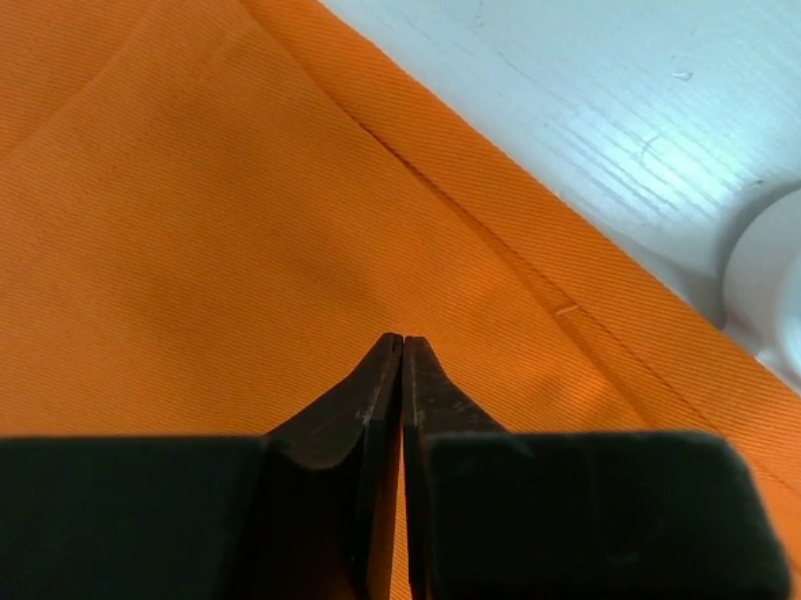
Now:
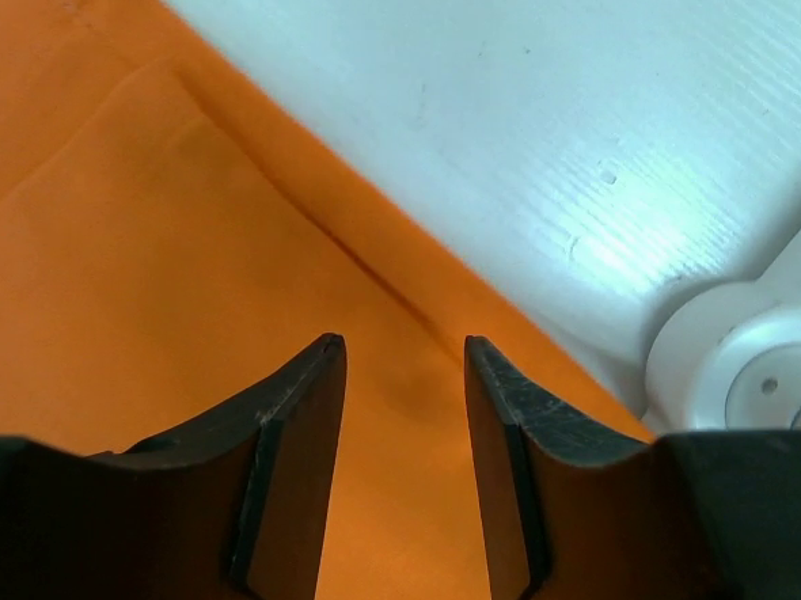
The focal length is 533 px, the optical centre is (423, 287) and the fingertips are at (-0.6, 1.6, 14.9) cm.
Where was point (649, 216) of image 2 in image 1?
[727, 115]
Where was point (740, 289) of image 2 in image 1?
out of view
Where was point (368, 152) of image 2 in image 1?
[423, 55]
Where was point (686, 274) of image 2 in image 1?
[767, 177]
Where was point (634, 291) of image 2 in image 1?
[710, 197]
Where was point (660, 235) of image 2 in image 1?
[738, 135]
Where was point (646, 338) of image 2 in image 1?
[724, 247]
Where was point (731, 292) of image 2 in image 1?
out of view
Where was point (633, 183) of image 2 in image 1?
[709, 79]
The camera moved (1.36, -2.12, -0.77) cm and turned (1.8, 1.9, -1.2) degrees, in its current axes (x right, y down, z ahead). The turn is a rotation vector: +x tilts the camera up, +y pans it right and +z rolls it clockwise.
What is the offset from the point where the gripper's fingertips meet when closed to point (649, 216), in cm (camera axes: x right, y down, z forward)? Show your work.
Match in image 1: (727, 115)
Lens distortion: small
With the camera's turn undone = (727, 115) rotated by (-1.8, -1.9, 1.2) degrees = (705, 142)
Parallax in y = 142 - 216 = -74 px
Pixels from centre = 142 - 287 = -145 px
Depth = (focal length · move down - pixels from centre · move ahead) / parallax = (533 · (-2.12) - (-145) · (-0.77)) / (-74) = (-1129.96 - 111.65) / (-74) = -1241.61 / (-74) = 16.8 cm
Right of the camera = (x - centre x) · depth / focal length = (649 - 423) · 16.8 / 533 = 7.1 cm
Down from the camera = (y - centre y) · depth / focal length = (216 - 287) · 16.8 / 533 = -2.2 cm
From the fingertips = (right, down, depth) - fingertips = (7.1, -2.2, 16.8) - (-0.6, 1.6, 14.9) = (7.7, -3.8, 1.9) cm
Between the fingers? no
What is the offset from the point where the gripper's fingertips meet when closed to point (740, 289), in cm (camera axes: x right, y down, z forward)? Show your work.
Match in image 1: out of view, so can't triangulate
Depth by eye ≈ 15.7 cm
Right of the camera ≈ 9.5 cm
Down from the camera ≈ 0.1 cm
From the fingertips = (right, down, depth) - fingertips = (9.5, 0.1, 15.7) - (-0.6, 1.6, 14.9) = (10.1, -1.5, 0.8) cm
Between the fingers? no
